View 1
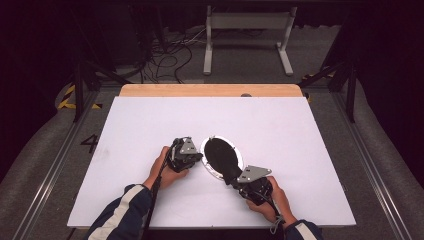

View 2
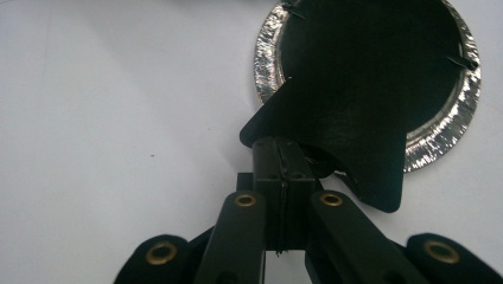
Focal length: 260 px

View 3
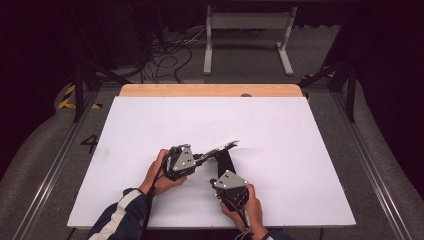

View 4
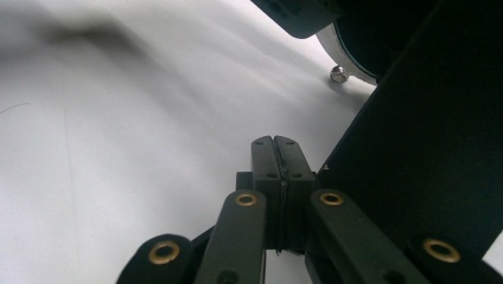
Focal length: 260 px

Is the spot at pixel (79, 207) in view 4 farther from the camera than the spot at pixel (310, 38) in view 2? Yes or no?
No

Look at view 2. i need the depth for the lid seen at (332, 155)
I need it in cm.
Approx. 9.7 cm

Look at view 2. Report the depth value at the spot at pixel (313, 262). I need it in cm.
Approx. 6.9 cm

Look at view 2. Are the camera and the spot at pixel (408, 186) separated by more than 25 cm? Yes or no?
No

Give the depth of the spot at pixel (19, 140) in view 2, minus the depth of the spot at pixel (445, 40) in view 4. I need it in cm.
5.0 cm

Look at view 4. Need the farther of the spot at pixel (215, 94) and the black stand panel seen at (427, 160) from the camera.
The spot at pixel (215, 94)

